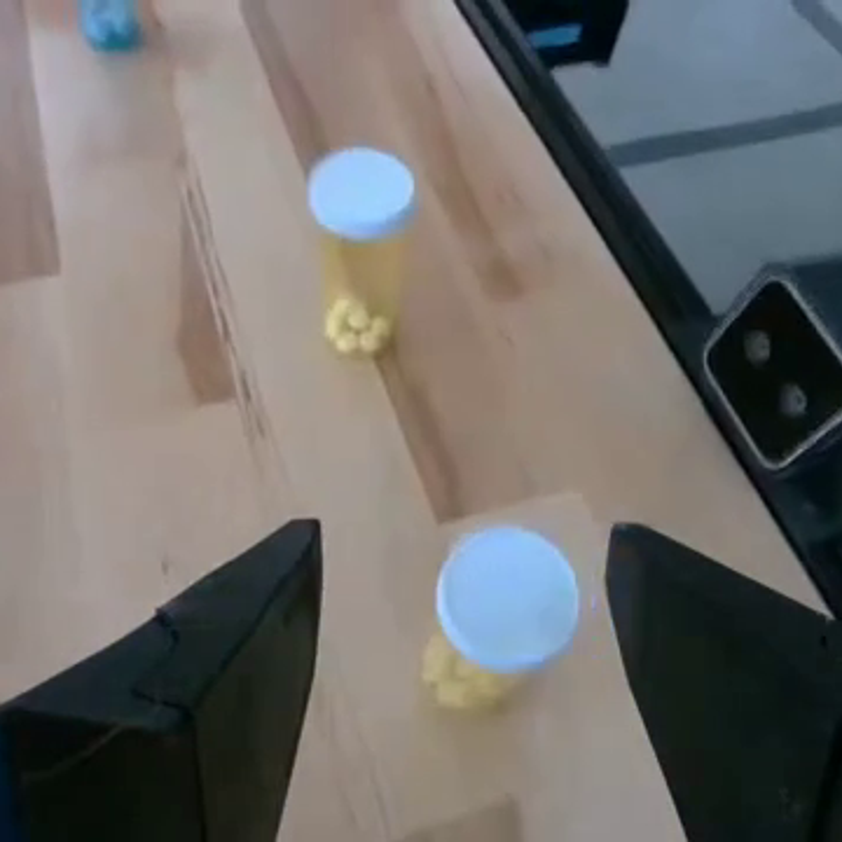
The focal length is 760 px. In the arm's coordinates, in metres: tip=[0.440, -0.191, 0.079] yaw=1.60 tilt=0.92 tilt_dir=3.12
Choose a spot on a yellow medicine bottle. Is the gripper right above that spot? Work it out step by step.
Yellow medicine bottle: pixel (361, 185)
Going straight down, the gripper lands at: (456, 628)
Error right in the picture ≈ -0.020 m
Error up in the picture ≈ 0.111 m
Picture right, in the arm's axes = (cos(yaw), sin(yaw)) = (cos(1.60), sin(1.60)) = (-0.029, 1.000)
Picture up, in the arm's axes = (-sin(yaw), cos(yaw)) = (-1.000, -0.029)
Move = error right · picture right + error up · picture up = -0.020 · (-0.029, 1.000) + 0.111 · (-1.000, -0.029) = (-0.110, -0.023) m
New position = tip + move = (0.440, -0.191) + (-0.110, -0.023) = (0.330, -0.214) m
Distance to move = √((-0.110)² + (-0.023)²) = 0.112 m
Lined up (within 0.02 m)? 0.112 ≥ 0.02, so no
